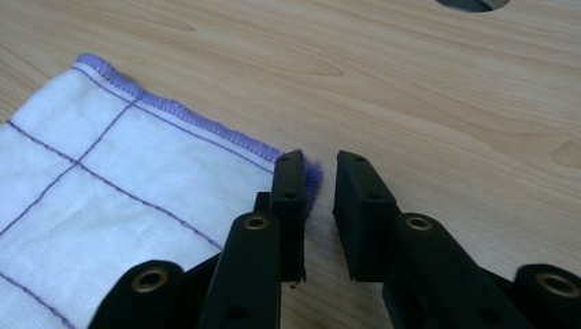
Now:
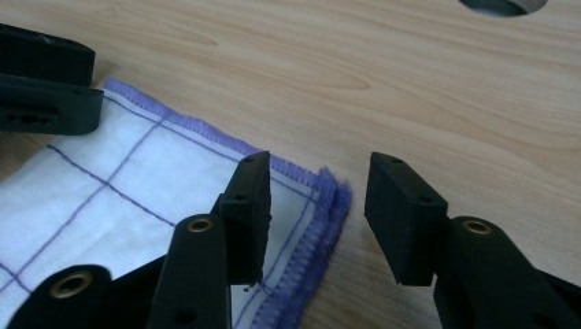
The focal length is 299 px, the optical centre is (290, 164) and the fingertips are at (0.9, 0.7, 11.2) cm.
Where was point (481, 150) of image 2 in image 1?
[445, 134]
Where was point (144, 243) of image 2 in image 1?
[115, 220]
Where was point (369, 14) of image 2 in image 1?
[345, 5]
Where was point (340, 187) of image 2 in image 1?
[312, 167]
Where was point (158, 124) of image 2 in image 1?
[131, 104]
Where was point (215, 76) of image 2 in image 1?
[192, 60]
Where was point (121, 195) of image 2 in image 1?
[92, 174]
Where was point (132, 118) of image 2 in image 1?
[103, 95]
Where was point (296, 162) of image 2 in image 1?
[270, 143]
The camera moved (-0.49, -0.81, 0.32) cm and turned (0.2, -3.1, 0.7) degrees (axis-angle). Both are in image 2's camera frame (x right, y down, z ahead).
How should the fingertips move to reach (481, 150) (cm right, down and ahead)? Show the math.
In image 1: (445, 134)
Lens distortion: small
Corrected for the turn = (445, 134) rotated by (-0.2, 3.1, -0.7) degrees = (466, 132)
Parallax in y = 132 - 150 = -18 px
Pixels from centre = 132 - 164 = -32 px
Depth = (focal length * move down - pixels from centre * move ahead) / parallax = (299 * (-0.81) - (-32) * 0.32) / (-18) = (-242.19 - (-10.24)) / (-18) = -231.95 / (-18) = 12.9 cm
Right of the camera = (x - centre x) * depth / focal length = (481 - 290) * 12.9 / 299 = 8.2 cm
Down from the camera = (y - centre y) * depth / focal length = (150 - 164) * 12.9 / 299 = -0.6 cm
From the fingertips = (right, down, depth) - fingertips = (8.2, -0.6, 12.9) - (0.9, 0.7, 11.2) = (7.3, -1.3, 1.7) cm
Between the fingers? no
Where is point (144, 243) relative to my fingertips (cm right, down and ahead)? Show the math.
In image 1: (115, 220)
Lens distortion: small
Corrected for the turn = (115, 220) rotated by (-0.2, 3.1, -0.7) degrees = (137, 221)
Parallax in y = 221 - 243 = -22 px
Pixels from centre = 221 - 164 = 57 px
Depth = (focal length * move down - pixels from centre * move ahead) / parallax = (299 * (-0.81) - 57 * 0.32) / (-22) = (-242.19 - 18.24) / (-22) = -260.43 / (-22) = 11.8 cm
Right of the camera = (x - centre x) * depth / focal length = (144 - 290) * 11.8 / 299 = -5.8 cm
Down from the camera = (y - centre y) * depth / focal length = (243 - 164) * 11.8 / 299 = 3.1 cm
From the fingertips = (right, down, depth) - fingertips = (-5.8, 3.1, 11.8) - (0.9, 0.7, 11.2) = (-6.7, 2.4, 0.6) cm
Between the fingers? no
